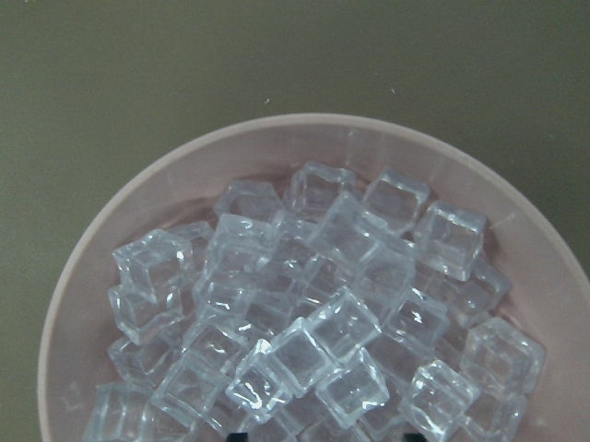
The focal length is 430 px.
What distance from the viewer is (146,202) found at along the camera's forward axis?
0.17 meters

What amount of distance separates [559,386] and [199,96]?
22.7 centimetres

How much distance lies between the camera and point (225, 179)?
18.9 cm

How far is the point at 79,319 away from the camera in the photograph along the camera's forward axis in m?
0.17

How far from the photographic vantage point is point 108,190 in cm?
25.7

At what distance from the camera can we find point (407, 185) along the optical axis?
0.577 ft

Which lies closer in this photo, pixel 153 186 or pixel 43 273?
pixel 153 186

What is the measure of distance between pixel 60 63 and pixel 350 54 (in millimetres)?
175

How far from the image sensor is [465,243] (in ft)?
0.59

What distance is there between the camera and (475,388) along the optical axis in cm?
17.9

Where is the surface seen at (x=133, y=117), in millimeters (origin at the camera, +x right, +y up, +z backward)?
(-96, 63, -255)

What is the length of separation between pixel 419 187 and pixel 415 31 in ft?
0.36

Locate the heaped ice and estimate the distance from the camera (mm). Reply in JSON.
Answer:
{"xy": [322, 304], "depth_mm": 190}

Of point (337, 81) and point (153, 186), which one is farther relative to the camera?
point (337, 81)

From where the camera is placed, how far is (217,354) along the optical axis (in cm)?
19.2

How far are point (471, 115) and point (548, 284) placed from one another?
111 millimetres

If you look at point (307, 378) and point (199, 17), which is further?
point (199, 17)

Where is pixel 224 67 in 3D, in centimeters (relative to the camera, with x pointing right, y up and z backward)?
(-4.1, 9.0, -24.8)
